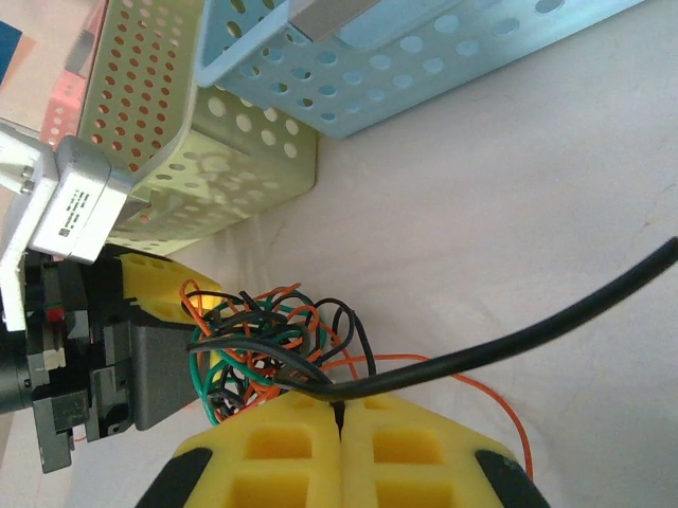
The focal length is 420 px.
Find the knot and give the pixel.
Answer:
(264, 338)

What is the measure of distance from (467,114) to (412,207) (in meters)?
0.046

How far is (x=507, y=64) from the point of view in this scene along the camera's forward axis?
168 millimetres

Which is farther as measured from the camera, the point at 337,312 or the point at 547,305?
the point at 337,312

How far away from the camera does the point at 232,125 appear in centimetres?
19.4

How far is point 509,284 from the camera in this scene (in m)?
0.147

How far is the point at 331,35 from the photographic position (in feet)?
0.455

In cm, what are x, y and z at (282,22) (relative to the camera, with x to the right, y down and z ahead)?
(-1.8, -7.6, 13.5)

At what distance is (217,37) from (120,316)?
131 mm

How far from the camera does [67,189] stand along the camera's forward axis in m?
0.154

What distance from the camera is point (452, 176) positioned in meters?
0.175

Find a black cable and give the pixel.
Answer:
(510, 343)

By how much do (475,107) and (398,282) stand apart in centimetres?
8.1

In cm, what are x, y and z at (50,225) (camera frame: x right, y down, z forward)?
(-11.0, -1.1, 15.8)

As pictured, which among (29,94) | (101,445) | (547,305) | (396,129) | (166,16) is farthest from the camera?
(29,94)

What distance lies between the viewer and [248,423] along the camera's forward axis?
7.2 cm

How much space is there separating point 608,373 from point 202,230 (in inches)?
9.87

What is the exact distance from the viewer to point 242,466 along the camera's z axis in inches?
2.37

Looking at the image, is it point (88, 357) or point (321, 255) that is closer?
point (88, 357)
